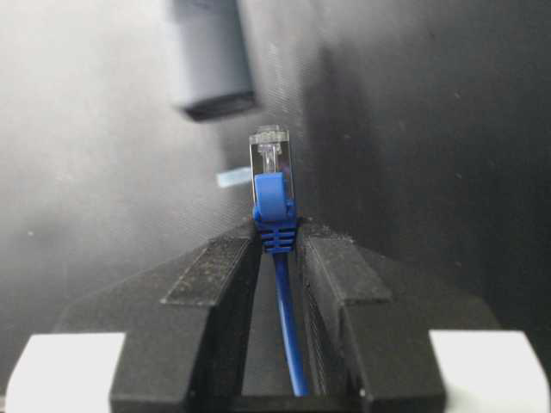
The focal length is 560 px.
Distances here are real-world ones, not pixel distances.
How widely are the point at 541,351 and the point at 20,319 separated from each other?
0.181m

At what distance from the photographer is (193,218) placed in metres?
0.207

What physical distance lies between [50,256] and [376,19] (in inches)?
6.15

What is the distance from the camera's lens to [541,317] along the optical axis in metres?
0.182

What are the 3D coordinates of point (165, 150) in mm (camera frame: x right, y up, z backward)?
(-41, 25, -217)

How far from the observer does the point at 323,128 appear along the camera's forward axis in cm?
21.0

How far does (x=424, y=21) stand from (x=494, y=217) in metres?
0.083

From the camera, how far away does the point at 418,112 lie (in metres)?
0.209

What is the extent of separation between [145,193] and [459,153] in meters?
0.117

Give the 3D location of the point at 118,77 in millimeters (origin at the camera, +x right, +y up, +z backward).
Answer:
(-63, 56, -228)

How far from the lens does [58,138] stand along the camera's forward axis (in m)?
0.224

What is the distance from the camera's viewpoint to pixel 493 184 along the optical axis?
0.197 meters

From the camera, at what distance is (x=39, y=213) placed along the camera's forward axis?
0.709ft

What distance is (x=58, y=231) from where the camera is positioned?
21.3 centimetres

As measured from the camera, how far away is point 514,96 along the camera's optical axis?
205 mm

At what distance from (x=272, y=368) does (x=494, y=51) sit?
14.3 centimetres

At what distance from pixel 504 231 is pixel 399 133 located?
51 mm

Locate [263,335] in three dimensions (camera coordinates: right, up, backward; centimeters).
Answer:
(-0.3, -4.3, -19.7)
